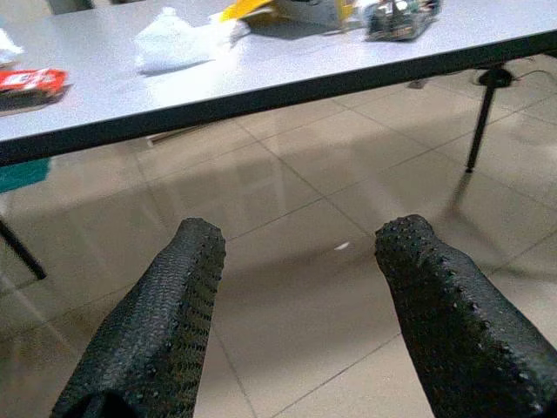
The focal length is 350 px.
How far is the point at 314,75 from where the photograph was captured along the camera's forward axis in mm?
309

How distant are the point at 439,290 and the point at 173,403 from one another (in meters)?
0.055

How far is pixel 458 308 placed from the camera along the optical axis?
65 mm

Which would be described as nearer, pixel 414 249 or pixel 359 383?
pixel 414 249

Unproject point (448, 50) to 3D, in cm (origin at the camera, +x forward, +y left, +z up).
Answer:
(31.8, -15.7, 14.2)

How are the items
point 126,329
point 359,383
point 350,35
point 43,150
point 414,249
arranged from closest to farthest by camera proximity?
1. point 126,329
2. point 414,249
3. point 43,150
4. point 350,35
5. point 359,383

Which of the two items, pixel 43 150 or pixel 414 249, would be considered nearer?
pixel 414 249

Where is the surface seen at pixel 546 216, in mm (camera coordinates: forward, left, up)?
(999, -774, -30)

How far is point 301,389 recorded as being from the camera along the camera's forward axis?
29.39 inches

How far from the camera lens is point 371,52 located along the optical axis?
1.098ft

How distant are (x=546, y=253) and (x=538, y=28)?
0.789 m

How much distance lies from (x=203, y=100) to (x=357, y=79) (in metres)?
0.139

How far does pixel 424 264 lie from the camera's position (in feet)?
0.258

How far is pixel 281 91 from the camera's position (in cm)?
30.8

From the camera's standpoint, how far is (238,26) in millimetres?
408

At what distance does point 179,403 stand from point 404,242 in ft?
0.206

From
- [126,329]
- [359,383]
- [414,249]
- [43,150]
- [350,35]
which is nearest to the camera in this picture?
[126,329]

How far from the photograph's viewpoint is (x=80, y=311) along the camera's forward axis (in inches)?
37.81

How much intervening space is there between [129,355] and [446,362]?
58 mm

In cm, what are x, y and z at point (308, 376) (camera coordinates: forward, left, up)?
(76.4, -6.8, -37.2)

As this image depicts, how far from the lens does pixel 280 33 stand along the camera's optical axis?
41.9cm

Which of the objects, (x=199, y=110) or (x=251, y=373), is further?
(x=251, y=373)

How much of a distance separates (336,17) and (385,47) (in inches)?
3.73
